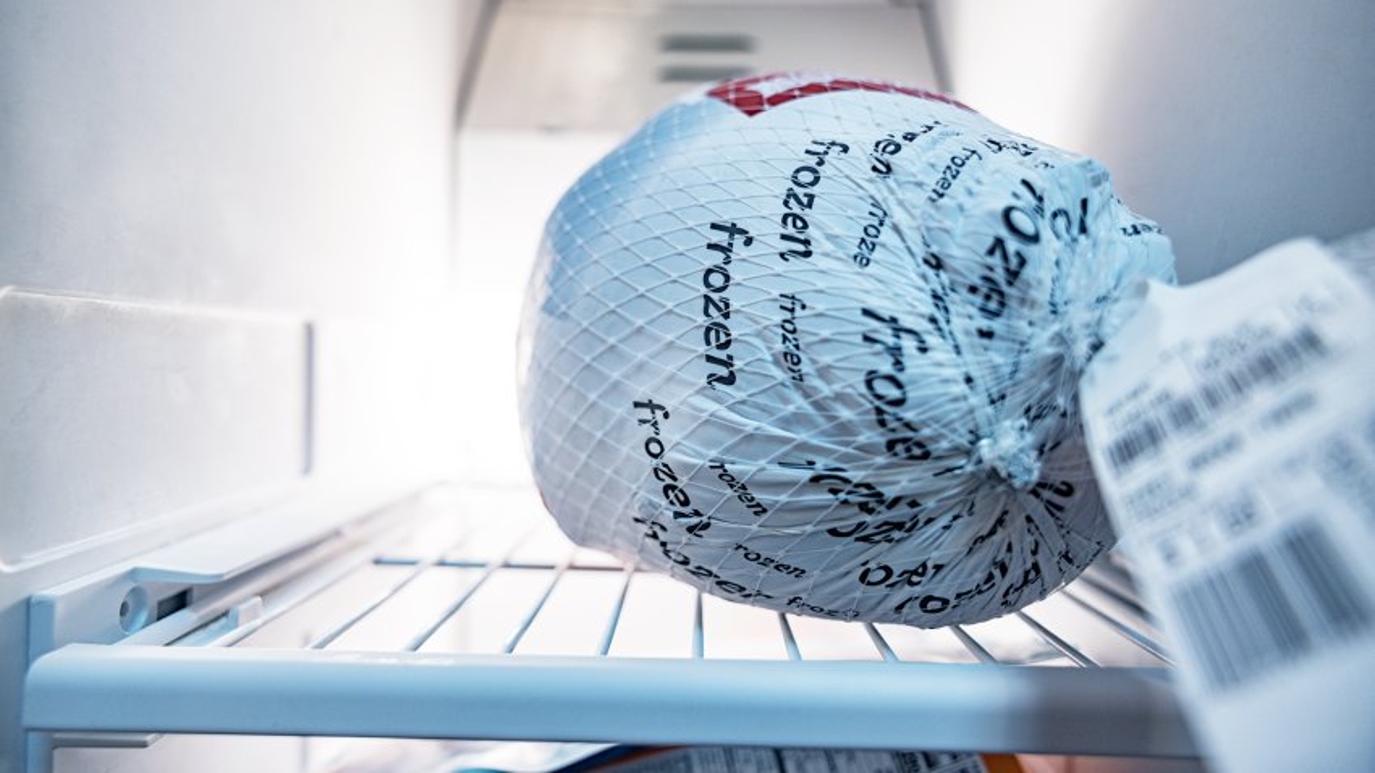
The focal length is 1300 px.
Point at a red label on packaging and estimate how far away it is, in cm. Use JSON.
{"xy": [791, 89], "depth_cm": 53.1}
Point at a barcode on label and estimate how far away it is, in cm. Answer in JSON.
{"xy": [1215, 397], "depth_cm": 37.3}
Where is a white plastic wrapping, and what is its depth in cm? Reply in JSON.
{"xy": [832, 351], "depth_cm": 44.8}
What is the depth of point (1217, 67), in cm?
57.7
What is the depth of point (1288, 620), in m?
0.342
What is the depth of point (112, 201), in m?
0.528
